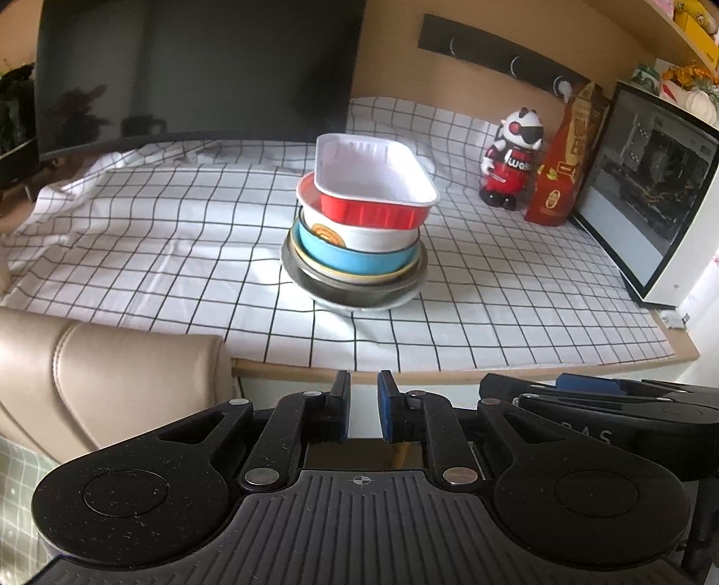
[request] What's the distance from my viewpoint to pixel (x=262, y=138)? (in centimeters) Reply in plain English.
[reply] 56.3 cm, roughly.
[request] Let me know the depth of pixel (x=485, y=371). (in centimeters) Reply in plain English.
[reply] It's roughly 37.7 cm from the lens.
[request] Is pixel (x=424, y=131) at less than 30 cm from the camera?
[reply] No
